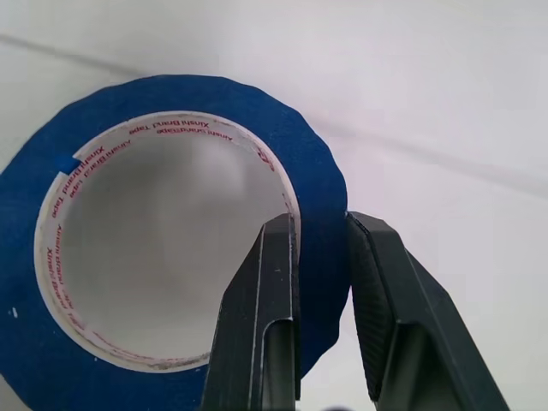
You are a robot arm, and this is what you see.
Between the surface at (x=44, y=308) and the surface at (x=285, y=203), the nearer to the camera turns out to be the surface at (x=44, y=308).
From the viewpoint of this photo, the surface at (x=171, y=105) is 10.9 cm away.
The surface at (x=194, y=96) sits 11.0 cm from the camera.
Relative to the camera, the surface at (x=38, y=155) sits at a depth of 10.4 cm.
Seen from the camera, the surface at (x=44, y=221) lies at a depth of 10.1 cm.
